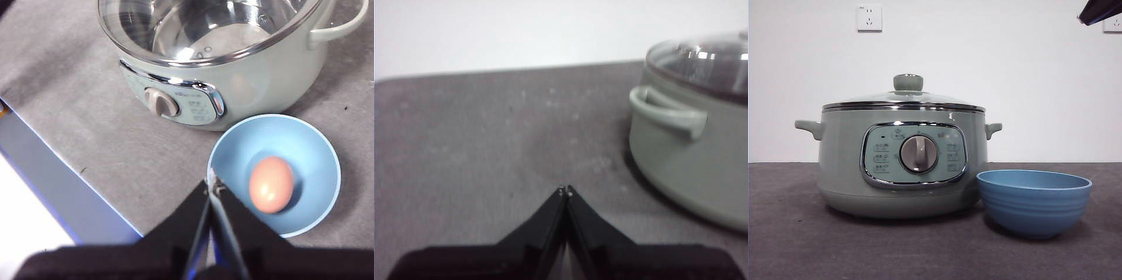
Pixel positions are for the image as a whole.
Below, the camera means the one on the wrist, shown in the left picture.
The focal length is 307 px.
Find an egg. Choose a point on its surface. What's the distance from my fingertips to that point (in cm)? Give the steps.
Where the fingertips would meet: at (214, 200), depth ≈ 12.3 cm
Egg: at (271, 184), depth ≈ 29.6 cm
Forward = object depth − fingertip depth = 29.6 − 12.3 = 17.3 cm
Right of the fingertips ≈ 5.6 cm
Down from the fingertips ≈ 2.5 cm
Distance = √(forward² + right² + down²) = √(17.3² + 5.6² + 2.5²) = 18.4 cm
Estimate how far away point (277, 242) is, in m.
0.08
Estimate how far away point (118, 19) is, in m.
0.33
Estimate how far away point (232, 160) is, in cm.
33.0
